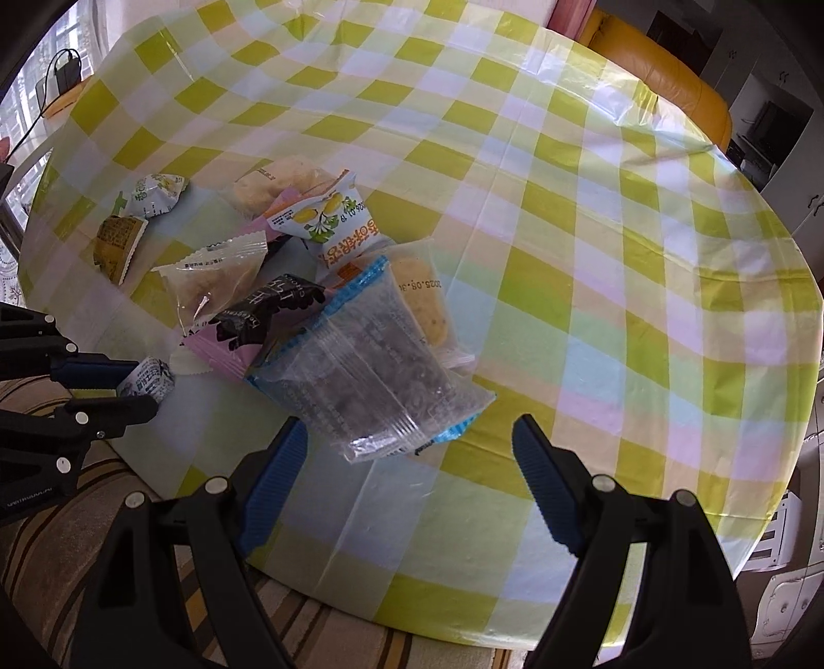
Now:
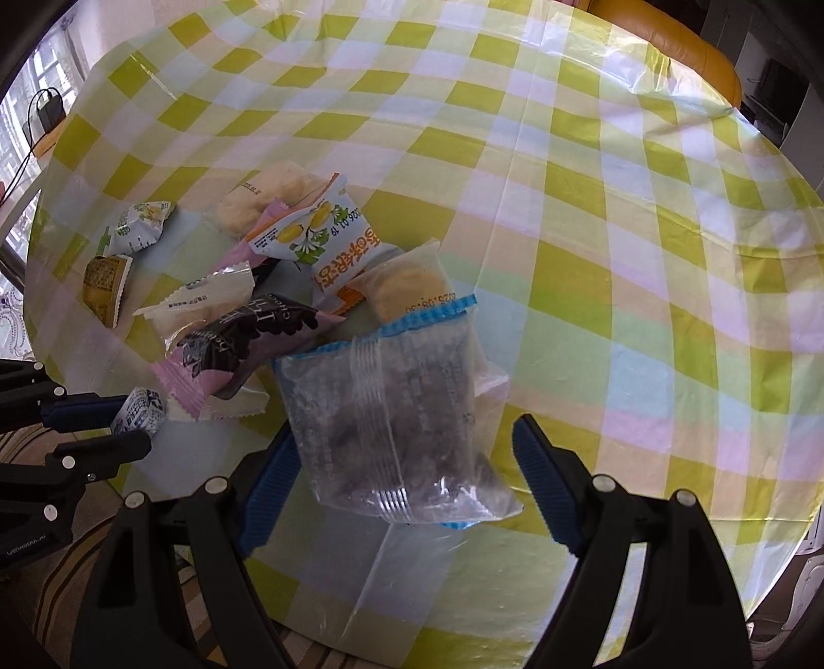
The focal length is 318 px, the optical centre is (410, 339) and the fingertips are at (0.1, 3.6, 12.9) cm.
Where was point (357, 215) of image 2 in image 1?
[362, 208]
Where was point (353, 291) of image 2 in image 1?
[356, 269]
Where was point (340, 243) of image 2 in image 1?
[347, 228]
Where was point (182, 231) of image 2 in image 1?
[194, 205]
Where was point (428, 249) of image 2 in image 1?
[423, 243]
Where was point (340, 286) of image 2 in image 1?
[343, 265]
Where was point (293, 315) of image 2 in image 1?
[307, 293]
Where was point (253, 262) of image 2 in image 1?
[269, 236]
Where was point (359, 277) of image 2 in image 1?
[358, 258]
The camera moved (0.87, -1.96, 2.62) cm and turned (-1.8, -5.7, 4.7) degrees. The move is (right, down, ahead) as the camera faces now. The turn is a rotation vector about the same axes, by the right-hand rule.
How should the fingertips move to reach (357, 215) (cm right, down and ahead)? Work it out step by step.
Match in image 1: (362, 208)
Lens distortion: small
With the camera's turn undone = (362, 208) rotated by (1.8, 5.7, -4.7) degrees = (383, 201)
Shift in x = 383 - 357 = 26 px
Pixels from centre = 383 - 410 = -27 px
Depth = (focal length · move right - pixels from centre · move ahead) / shift = (318 · 0.87 - (-27) · 2.62) / 26 = (276.66 - (-70.74)) / 26 = 347.4 / 26 = 13.4 cm
Right of the camera ≈ -2.4 cm
Down from the camera ≈ -5.5 cm
From the fingertips = (right, down, depth) - fingertips = (-2.4, -5.5, 13.4) - (0.1, 3.6, 12.9) = (-2.5, -9.1, 0.5) cm
Is that point where the fingertips would close? no
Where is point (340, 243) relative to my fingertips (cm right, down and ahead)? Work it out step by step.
Match in image 1: (347, 228)
Lens distortion: too large to triangulate
Estimated depth ≈ 14.0 cm
Right of the camera ≈ -3.3 cm
Down from the camera ≈ -4.4 cm
From the fingertips = (right, down, depth) - fingertips = (-3.3, -4.4, 14.0) - (0.1, 3.6, 12.9) = (-3.4, -8.0, 1.1) cm
Is that point where the fingertips would close? no
